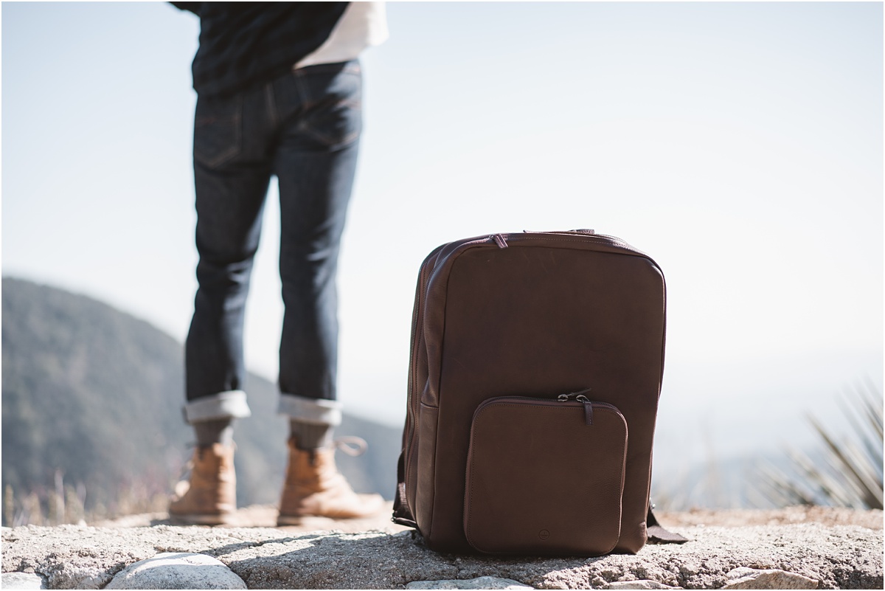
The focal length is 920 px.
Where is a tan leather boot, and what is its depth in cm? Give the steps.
Position in the image: (320, 489)
Edges: (286, 474), (375, 513)
Span in pixels = sqrt((375 - 286)^2 + (513 - 474)^2) = 97 px
Physical span: about 20.1 cm
Depth = focal length * physical span / span in pixels = 920 * 20.1 / 97 = 190.6 cm
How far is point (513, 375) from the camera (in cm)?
142.1
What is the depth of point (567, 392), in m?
1.432
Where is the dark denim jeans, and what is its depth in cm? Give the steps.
Position in the image: (310, 232)
Edges: (246, 413), (293, 71)
Span in pixels = sqrt((293 - 246)^2 + (413 - 71)^2) = 345 px
Physical span: about 71.9 cm
Depth = focal length * physical span / span in pixels = 920 * 71.9 / 345 = 191.7 cm
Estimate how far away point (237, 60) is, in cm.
189.2
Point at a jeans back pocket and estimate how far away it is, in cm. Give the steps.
Position in the image: (217, 130)
Edges: (211, 167), (224, 98)
Span in pixels = sqrt((224 - 211)^2 + (167 - 98)^2) = 70 px
Physical span: about 14.8 cm
Depth = focal length * physical span / span in pixels = 920 * 14.8 / 70 = 194.5 cm
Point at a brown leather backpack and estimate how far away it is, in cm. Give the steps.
Position in the image: (535, 397)
Edges: (516, 551), (553, 232)
Span in pixels = sqrt((553 - 516)^2 + (551 - 232)^2) = 321 px
Physical span: about 49.8 cm
Depth = focal length * physical span / span in pixels = 920 * 49.8 / 321 = 142.7 cm
